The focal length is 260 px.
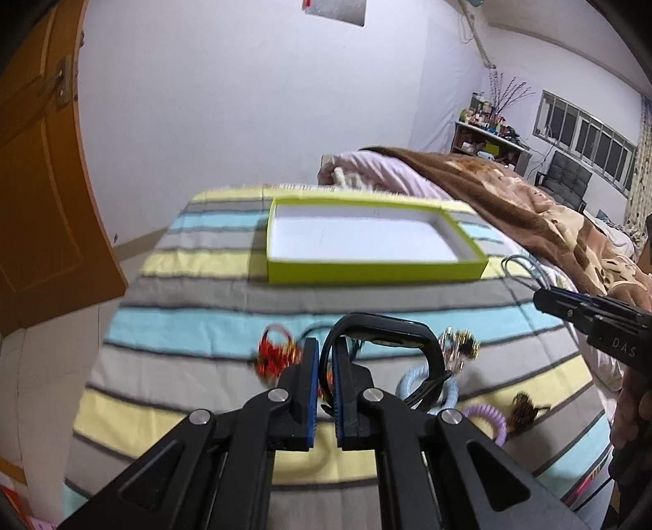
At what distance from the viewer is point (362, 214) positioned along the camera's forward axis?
0.392 meters

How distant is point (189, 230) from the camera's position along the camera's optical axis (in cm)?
33.5

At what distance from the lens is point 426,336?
115mm

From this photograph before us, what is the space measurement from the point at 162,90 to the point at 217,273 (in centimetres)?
107.6

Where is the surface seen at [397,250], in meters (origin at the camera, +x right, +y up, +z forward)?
(0.097, 0.020, 0.338)

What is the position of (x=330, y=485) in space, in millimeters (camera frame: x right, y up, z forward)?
(3, -144, 121)

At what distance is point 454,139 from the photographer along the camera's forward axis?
2051 mm

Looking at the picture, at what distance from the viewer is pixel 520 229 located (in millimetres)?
593

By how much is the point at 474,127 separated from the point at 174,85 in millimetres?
2365

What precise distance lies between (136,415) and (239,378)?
0.323 feet

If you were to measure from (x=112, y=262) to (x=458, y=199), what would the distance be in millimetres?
1216

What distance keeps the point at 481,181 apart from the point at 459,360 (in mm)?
778

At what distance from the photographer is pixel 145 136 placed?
2.670ft

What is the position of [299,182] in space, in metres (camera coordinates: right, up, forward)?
(-0.155, 0.491, 1.459)

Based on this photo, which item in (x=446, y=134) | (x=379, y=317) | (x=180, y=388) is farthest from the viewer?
(x=446, y=134)

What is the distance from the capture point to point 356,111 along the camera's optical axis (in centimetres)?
136.5

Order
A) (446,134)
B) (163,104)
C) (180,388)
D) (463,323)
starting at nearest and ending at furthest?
(180,388), (463,323), (163,104), (446,134)

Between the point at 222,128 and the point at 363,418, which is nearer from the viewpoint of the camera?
the point at 363,418

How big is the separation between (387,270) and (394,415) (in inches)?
8.48

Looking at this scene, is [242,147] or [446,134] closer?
[242,147]

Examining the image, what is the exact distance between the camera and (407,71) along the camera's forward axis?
1342 mm

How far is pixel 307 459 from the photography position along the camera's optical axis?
0.136 m

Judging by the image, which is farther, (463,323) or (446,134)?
(446,134)
